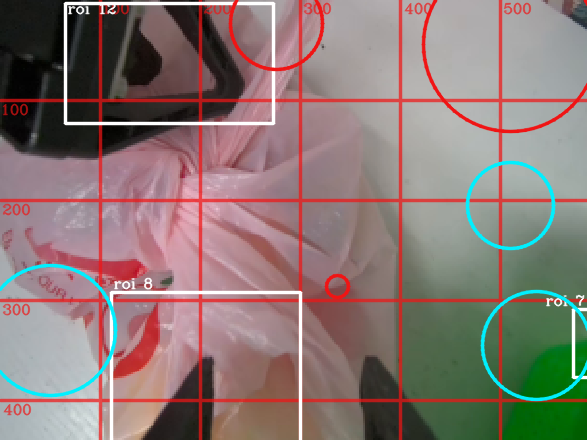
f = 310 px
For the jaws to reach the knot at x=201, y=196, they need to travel 0.036 meters to the left, 0.029 meters up and 0.055 meters forward.
